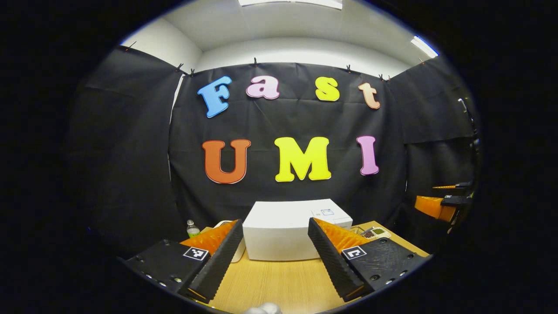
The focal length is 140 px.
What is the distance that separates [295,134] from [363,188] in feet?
1.995

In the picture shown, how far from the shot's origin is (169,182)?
654 mm

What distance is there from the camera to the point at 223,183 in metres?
0.751

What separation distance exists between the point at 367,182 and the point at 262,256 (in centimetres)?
79.7

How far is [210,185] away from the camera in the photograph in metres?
0.737

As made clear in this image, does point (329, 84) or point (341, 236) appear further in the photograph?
point (329, 84)

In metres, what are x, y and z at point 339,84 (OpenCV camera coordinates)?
(0.457, -0.630, 0.823)

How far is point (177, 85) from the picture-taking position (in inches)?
25.88

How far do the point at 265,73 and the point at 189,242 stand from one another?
1.048 metres

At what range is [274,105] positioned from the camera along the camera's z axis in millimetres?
797

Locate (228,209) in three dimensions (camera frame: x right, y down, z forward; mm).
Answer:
(-293, 335, 738)

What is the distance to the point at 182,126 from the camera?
70.6 centimetres

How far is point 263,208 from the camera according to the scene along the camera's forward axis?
555mm

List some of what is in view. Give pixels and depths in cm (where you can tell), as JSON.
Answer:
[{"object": "bottle", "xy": [192, 229], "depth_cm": 42.2}, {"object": "wooden table", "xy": [279, 283]}, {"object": "white microwave", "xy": [279, 233], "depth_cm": 39.5}]

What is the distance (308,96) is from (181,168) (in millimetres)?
952

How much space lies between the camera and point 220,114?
0.776 meters
